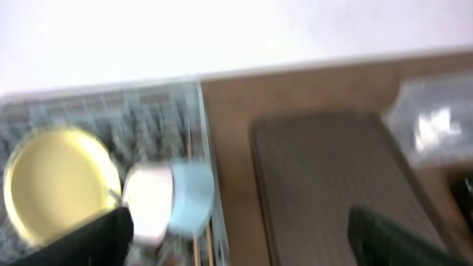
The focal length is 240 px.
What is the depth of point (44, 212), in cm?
31.2
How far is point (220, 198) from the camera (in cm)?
44.9
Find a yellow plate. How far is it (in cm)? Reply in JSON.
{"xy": [61, 179], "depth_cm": 34.7}
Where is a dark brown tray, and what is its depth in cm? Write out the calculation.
Pixel: (330, 165)
Endpoints: (260, 195), (417, 182)
Apparent span = √((417 − 260)² + (195 − 182)²) = 158 px
True span ≈ 30.3 cm
Distance from the camera = focal length × true span ÷ apparent span = 240 × 30.3 ÷ 158 = 46.0 cm
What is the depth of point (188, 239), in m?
0.399
